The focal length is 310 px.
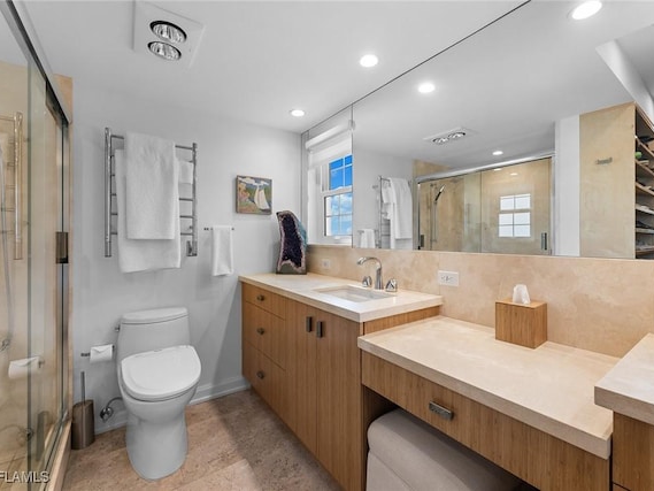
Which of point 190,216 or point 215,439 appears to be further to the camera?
point 190,216

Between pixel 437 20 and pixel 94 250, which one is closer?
pixel 437 20

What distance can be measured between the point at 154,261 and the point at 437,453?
6.49 feet

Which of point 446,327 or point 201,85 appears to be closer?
point 446,327

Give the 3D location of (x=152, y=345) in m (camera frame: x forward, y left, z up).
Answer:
(2.08, 1.14, -0.65)

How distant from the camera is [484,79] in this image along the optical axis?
1493 millimetres

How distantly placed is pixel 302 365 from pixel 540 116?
1669 millimetres

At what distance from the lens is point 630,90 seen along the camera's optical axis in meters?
1.08

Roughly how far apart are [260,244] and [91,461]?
1.72m

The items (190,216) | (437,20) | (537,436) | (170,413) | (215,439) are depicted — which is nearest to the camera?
(537,436)

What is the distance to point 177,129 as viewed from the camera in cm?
238

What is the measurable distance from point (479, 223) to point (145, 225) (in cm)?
202

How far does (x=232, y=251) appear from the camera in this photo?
2561mm

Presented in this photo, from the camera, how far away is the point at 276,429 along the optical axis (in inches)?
80.7

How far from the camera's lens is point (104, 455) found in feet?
6.12

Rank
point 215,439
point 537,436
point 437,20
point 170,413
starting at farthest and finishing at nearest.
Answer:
point 215,439
point 170,413
point 437,20
point 537,436

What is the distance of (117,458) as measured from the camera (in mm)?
1840

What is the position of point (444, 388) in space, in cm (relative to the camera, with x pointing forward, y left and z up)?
(99, -38, -46)

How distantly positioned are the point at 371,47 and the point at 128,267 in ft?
6.42

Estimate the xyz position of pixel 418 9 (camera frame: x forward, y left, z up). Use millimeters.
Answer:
(1335, -399, 1019)

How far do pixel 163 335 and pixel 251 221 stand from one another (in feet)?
3.57

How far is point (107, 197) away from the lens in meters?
2.06

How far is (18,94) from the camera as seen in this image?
4.53 ft
